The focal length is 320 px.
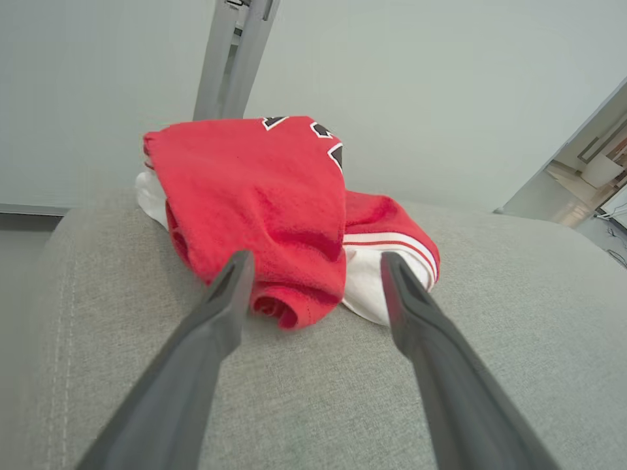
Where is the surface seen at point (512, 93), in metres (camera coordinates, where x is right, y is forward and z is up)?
(0.459, 0.738, 0.327)

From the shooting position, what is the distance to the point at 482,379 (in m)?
0.064

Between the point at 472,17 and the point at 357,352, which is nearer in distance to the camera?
the point at 357,352

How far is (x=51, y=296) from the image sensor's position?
0.681 ft

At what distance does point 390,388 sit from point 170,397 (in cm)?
17.9

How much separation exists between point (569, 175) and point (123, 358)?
4.621m

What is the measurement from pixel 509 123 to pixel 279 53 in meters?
0.631

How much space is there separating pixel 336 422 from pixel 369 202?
16.9 cm

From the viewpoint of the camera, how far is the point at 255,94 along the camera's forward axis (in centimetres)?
53.2

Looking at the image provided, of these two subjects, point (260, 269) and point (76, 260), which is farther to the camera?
point (76, 260)

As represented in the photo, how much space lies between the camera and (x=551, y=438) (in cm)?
23.3

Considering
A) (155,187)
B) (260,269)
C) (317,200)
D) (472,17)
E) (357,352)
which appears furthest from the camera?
(472,17)

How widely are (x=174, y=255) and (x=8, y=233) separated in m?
0.537

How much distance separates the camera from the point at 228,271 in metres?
0.096

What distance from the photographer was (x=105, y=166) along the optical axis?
1.708 ft

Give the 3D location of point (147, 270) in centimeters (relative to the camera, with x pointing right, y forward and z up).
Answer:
(-11.5, 21.8, -2.5)

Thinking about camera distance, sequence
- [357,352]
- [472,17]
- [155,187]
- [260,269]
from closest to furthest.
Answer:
[260,269] → [357,352] → [155,187] → [472,17]

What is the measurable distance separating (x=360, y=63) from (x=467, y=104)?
306 mm

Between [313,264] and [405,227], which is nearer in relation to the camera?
[313,264]

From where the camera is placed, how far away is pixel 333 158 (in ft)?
0.737

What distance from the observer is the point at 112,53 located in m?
0.416

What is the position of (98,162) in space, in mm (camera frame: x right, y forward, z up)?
(-354, 512, 119)

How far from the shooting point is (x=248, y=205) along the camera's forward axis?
16.9cm
